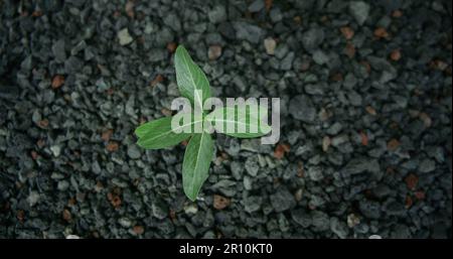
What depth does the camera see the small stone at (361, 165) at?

41.1 centimeters

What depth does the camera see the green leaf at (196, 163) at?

35.1 centimeters

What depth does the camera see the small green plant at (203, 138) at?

35.7 centimeters

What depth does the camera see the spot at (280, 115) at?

41.7 centimeters

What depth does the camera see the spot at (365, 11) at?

43.7 centimeters

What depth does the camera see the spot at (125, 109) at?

41.9 centimeters

